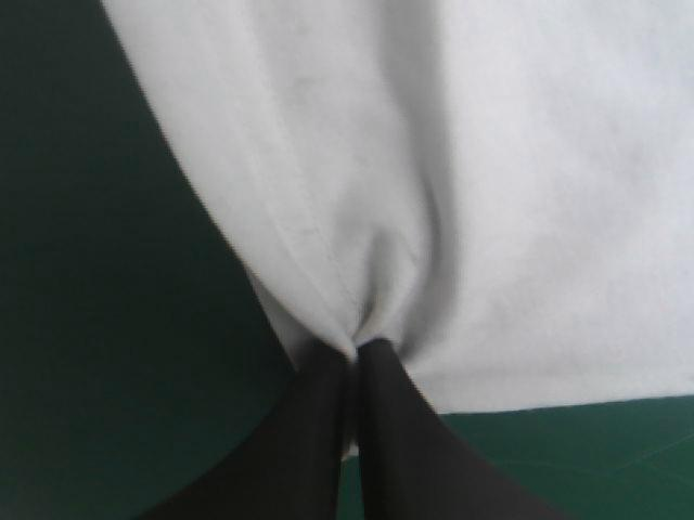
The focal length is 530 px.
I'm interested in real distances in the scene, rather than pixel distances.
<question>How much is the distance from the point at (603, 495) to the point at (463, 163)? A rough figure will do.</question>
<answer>4 in</answer>
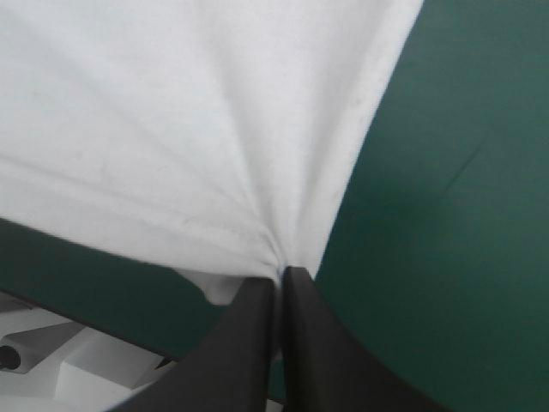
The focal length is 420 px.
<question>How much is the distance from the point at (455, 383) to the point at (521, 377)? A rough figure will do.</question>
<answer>1 in</answer>
